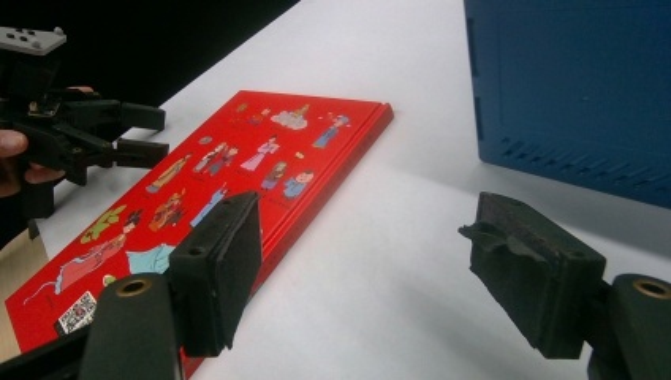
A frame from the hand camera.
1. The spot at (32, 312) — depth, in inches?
That's 8 in.
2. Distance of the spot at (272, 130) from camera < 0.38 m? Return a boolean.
True
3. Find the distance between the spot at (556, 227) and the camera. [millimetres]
It's about 75 mm away.
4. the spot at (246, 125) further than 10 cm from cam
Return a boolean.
True
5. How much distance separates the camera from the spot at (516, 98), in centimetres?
It's 14 cm away.
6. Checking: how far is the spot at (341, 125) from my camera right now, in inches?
Estimated at 9 in.
